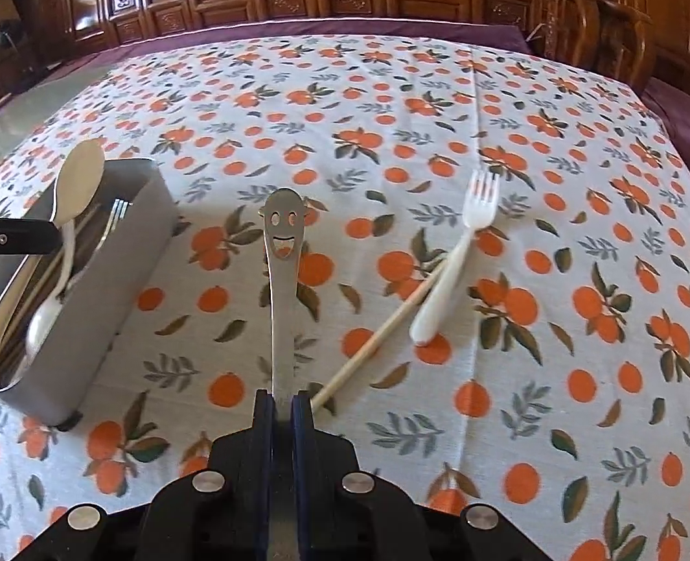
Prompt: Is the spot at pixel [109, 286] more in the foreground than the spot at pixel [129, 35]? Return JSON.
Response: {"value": true}

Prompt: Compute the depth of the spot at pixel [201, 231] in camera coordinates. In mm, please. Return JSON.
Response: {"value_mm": 294}

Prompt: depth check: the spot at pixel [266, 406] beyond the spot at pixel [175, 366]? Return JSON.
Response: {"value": false}

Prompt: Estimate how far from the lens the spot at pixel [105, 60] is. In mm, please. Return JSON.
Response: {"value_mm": 1136}

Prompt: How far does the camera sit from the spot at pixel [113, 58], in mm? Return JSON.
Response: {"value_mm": 1130}

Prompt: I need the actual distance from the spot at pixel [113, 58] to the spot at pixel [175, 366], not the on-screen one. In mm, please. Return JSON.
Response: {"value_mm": 1468}

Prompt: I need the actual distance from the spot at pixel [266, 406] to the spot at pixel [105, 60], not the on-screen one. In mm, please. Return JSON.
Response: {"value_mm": 1596}

